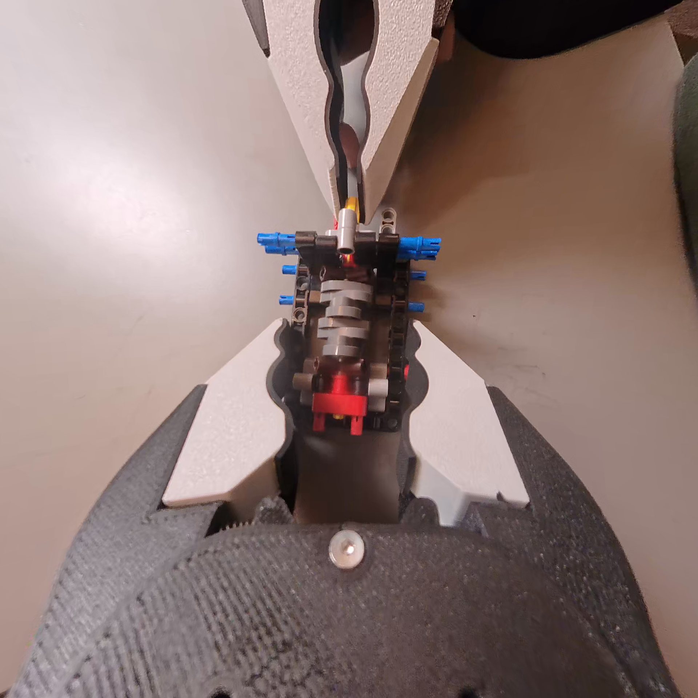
For this image, determine the depth of the point at (346,136). Measure in m. 0.156 m
What is the true 3D distance from the point at (346,136) to the lego assembly near (345,325) in m? 0.108 m
How far is the point at (42,514) from where the picture was taken in m? 0.138 m
So how far away from us is the lego assembly near (345,325) in this picture in m? 0.123 m
Is the point at (643,569) nearer to the camera than the point at (257,4), or the other way round? The point at (257,4)
